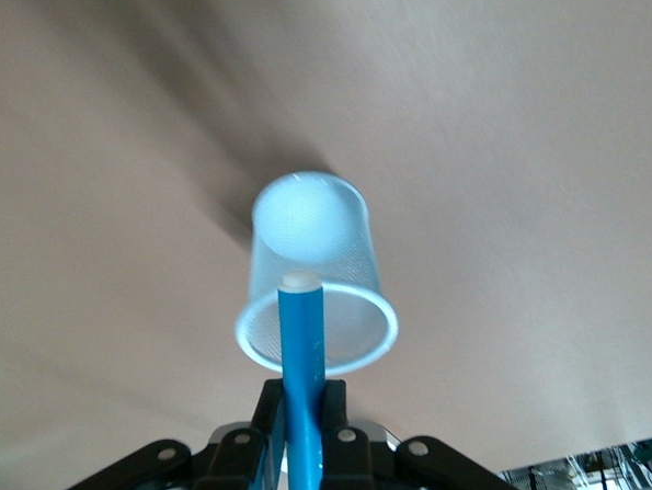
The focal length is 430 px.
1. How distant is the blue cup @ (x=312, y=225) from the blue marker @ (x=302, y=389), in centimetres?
10.9 cm
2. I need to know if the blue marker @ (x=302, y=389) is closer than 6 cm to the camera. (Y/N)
N
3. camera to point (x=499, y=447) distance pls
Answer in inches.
23.8 in
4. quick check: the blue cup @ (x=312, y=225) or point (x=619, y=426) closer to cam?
The blue cup @ (x=312, y=225)
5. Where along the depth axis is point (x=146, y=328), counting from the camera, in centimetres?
37.8 cm
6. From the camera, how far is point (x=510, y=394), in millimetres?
493 mm
